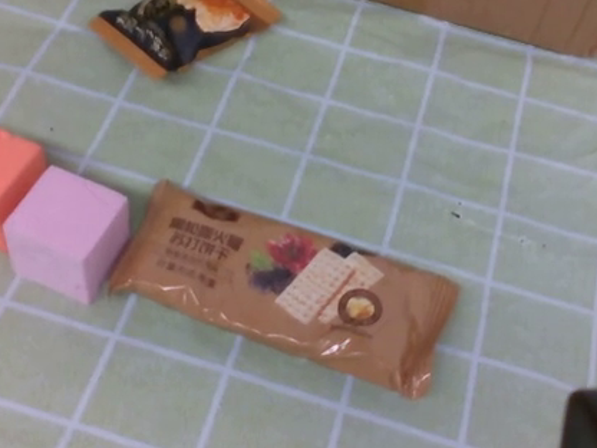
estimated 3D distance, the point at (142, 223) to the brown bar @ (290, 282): 7 cm.
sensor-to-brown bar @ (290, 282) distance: 36 cm.
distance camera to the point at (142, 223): 37 cm.
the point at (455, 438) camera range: 34 cm.
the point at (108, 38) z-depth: 44 cm.
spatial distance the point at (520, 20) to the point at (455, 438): 24 cm.
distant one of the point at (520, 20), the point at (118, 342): The point at (520, 20).
